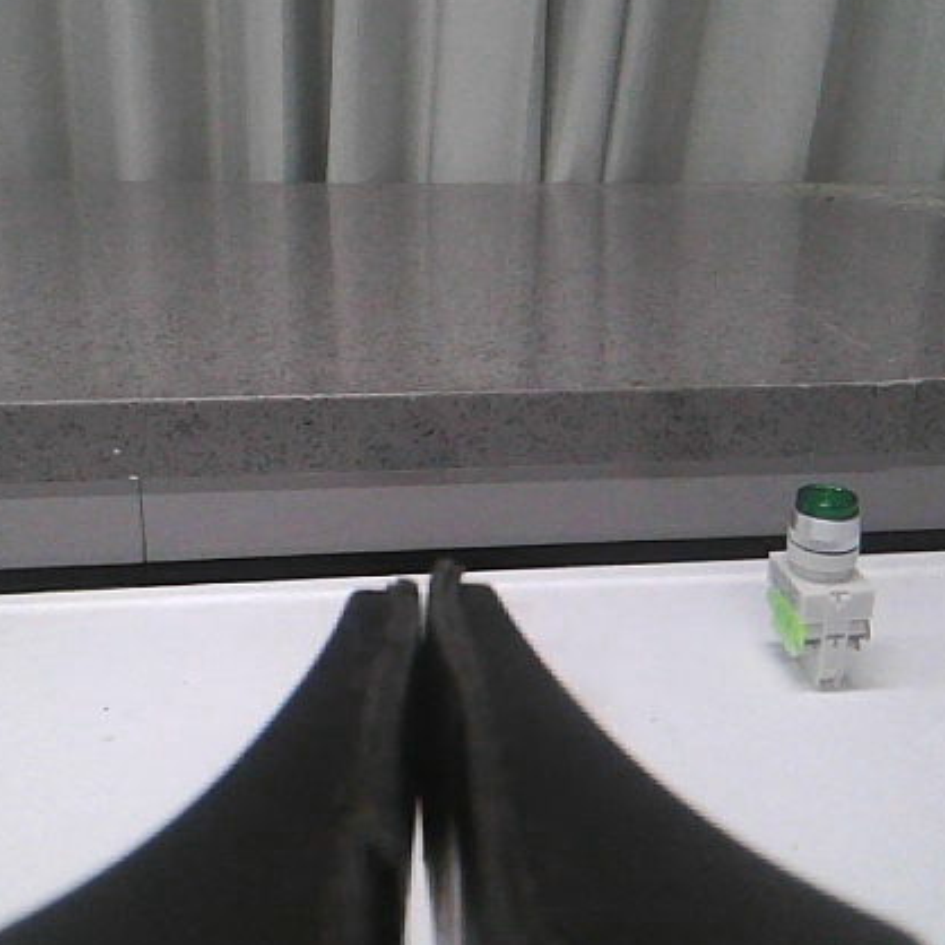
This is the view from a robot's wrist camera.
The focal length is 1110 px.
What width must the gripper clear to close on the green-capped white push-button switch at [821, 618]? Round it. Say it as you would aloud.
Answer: Four centimetres
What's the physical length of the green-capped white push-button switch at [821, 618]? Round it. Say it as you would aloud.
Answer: Eight centimetres
